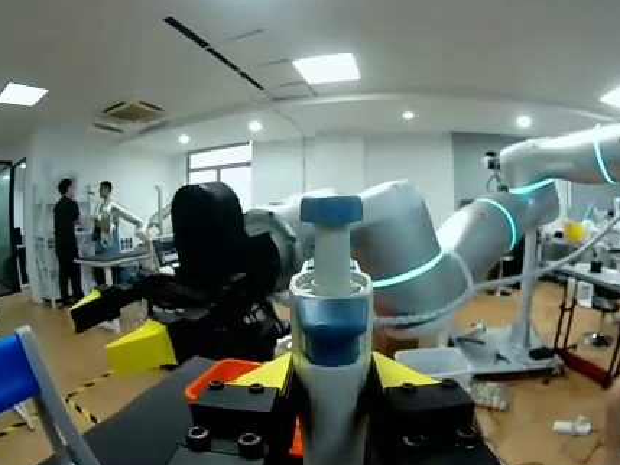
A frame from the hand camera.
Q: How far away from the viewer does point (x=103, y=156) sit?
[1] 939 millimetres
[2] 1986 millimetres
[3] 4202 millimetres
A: [3] 4202 millimetres
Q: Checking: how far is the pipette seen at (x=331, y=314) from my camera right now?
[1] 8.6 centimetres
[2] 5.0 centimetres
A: [1] 8.6 centimetres
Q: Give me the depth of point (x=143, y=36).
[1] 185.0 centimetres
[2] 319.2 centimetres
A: [1] 185.0 centimetres
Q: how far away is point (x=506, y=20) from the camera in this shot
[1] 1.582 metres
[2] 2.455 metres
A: [1] 1.582 metres
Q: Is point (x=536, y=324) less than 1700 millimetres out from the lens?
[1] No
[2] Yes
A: [1] No
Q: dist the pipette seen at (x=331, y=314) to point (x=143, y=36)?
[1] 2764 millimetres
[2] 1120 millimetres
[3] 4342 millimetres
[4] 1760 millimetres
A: [1] 2764 millimetres
